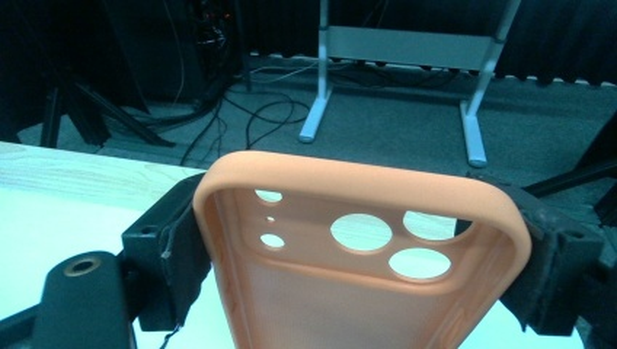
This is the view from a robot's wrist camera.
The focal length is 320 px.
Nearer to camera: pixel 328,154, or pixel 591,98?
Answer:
pixel 328,154
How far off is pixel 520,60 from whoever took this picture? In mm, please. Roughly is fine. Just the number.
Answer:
1751
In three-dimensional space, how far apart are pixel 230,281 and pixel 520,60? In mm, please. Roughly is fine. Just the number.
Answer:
2156
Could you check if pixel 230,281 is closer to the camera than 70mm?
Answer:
no
